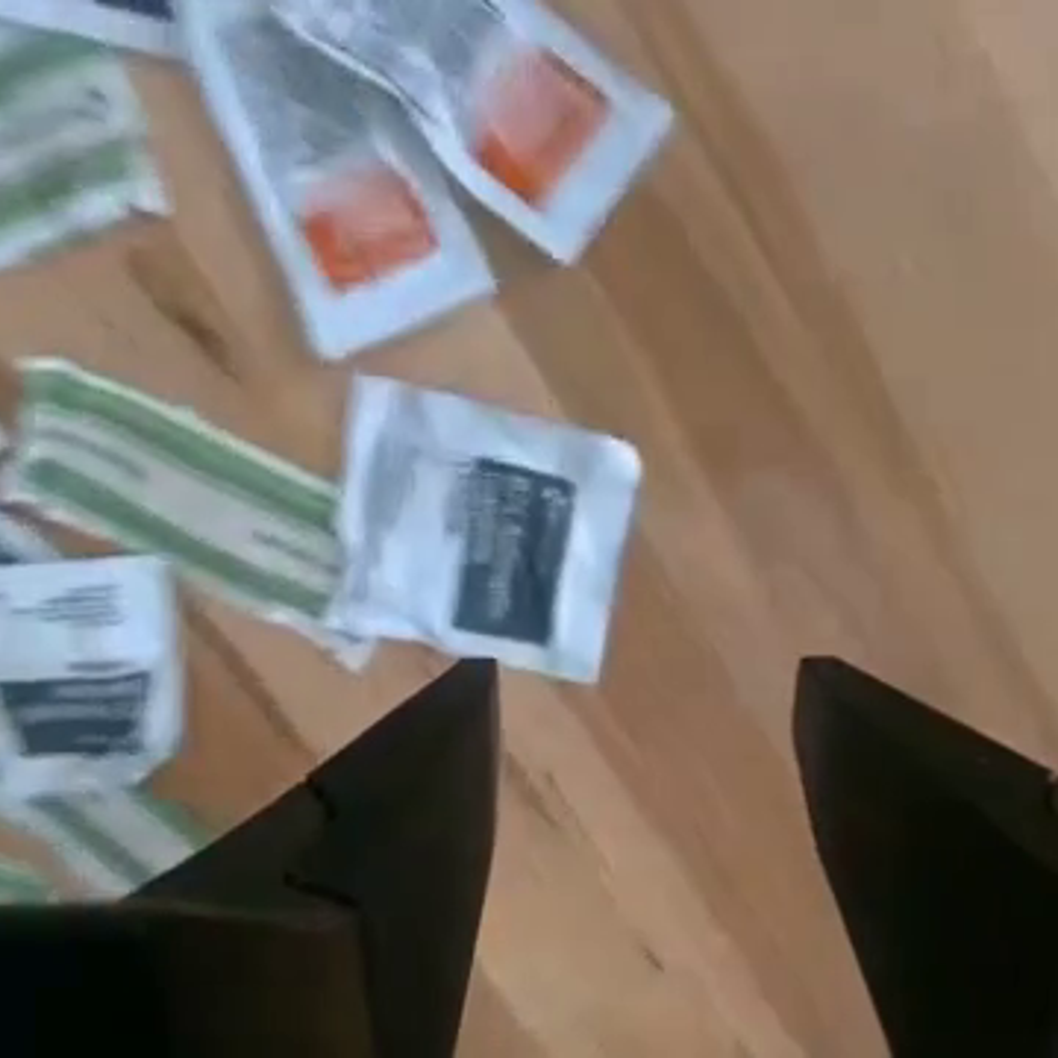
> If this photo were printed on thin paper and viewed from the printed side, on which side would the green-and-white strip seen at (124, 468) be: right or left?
left
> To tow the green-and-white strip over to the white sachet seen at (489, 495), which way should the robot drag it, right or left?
right
